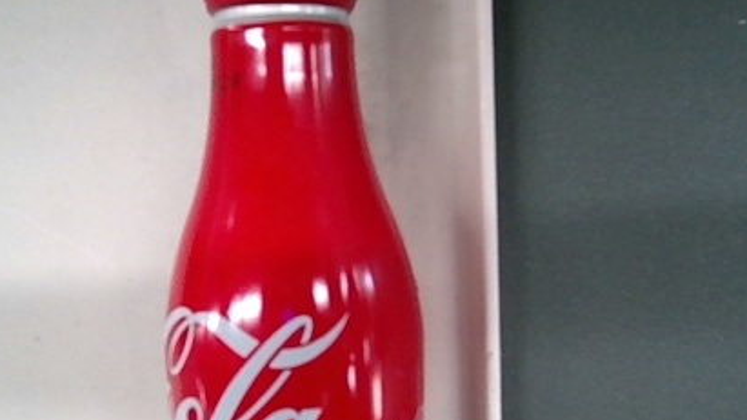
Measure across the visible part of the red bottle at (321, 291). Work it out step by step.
Physical size ≈ 4.4 cm
Opposite edges: (171, 291), (415, 291)
Size in the image = 415 - 171 = 244 px
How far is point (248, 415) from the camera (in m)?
0.116
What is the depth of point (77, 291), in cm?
18.7
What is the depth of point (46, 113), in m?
0.184
